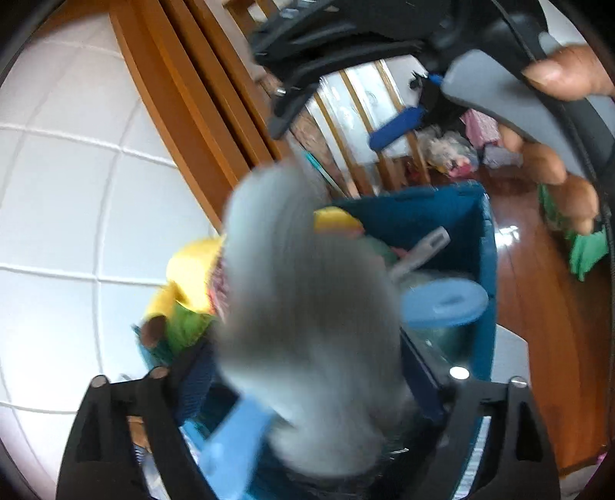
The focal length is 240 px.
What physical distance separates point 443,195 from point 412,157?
3.541 feet

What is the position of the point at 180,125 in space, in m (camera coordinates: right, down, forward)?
(-0.438, -0.464, 0.638)

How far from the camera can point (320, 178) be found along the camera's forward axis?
1.19 meters

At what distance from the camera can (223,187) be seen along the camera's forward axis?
80.0cm

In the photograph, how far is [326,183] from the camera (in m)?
1.21

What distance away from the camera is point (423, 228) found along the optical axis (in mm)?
350

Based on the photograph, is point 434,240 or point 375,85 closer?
point 434,240

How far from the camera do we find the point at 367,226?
0.41 metres

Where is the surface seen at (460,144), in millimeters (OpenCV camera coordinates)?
(1945, -1450, 2256)

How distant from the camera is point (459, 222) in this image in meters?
0.30

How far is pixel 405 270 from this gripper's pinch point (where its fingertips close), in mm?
207

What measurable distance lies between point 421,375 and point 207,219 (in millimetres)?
919

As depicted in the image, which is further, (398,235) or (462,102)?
(398,235)

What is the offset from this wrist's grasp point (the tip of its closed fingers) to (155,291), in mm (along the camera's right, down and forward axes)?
(-512, 73, 547)

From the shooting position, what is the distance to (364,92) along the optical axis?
42.75 inches

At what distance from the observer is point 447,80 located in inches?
2.76

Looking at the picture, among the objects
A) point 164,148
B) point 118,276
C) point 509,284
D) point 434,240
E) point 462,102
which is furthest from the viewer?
point 509,284

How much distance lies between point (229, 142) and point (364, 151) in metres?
0.92

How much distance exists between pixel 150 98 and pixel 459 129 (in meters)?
3.25

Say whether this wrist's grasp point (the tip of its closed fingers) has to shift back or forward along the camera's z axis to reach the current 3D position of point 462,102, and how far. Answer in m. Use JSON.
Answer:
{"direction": "back", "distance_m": 0.054}

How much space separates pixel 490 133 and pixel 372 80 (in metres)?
2.11

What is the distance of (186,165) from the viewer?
0.68 meters

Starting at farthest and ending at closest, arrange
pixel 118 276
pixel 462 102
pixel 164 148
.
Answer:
pixel 164 148 → pixel 118 276 → pixel 462 102

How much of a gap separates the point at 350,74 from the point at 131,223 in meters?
1.33

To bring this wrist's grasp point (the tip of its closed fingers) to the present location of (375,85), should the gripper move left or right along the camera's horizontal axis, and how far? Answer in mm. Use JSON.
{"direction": "right", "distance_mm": 389}

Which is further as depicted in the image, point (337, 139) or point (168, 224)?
point (337, 139)

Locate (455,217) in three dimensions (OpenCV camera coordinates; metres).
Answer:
(0.224, -0.064, 0.300)
